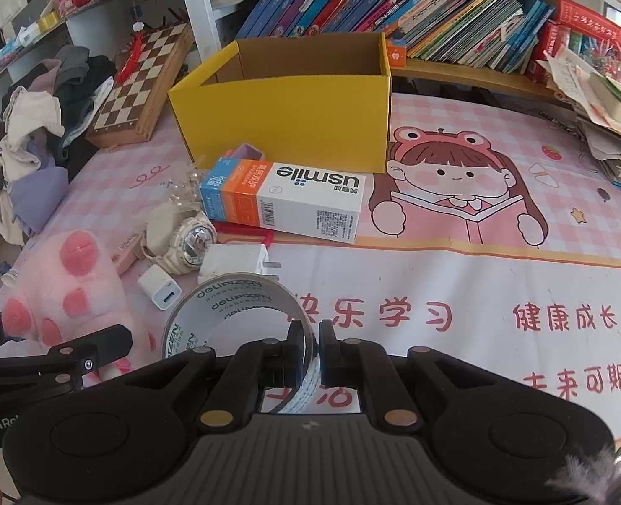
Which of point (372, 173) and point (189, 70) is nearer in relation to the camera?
point (372, 173)

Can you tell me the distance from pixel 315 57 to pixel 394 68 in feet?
0.48

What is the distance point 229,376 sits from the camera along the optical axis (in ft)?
0.24

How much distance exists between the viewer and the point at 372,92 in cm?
26.2

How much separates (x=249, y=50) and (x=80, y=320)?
46.9 cm

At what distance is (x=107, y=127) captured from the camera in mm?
438

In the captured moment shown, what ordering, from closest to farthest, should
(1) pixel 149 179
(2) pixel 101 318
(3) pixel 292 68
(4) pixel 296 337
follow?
(4) pixel 296 337
(2) pixel 101 318
(1) pixel 149 179
(3) pixel 292 68

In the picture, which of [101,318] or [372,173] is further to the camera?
[372,173]

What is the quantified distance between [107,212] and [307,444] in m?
0.42

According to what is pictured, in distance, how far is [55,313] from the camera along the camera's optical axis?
12.5 centimetres

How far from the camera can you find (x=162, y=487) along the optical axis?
0.04 meters

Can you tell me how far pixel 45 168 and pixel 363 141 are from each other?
0.50 m

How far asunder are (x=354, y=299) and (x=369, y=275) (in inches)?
1.06

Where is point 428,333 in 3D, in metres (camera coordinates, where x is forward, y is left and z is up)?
(0.224, -0.091, -0.062)

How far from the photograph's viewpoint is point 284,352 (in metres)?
0.10

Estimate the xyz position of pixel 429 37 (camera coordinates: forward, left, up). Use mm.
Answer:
(449, -222, 400)

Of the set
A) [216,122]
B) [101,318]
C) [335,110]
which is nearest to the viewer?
[101,318]

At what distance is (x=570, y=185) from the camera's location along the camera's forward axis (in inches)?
12.30

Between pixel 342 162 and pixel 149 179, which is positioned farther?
pixel 149 179

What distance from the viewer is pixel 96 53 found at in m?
0.57

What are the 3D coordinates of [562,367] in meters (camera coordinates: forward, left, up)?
(0.185, -0.212, -0.096)

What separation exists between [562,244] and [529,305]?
0.10 metres

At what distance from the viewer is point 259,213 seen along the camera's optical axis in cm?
27.8
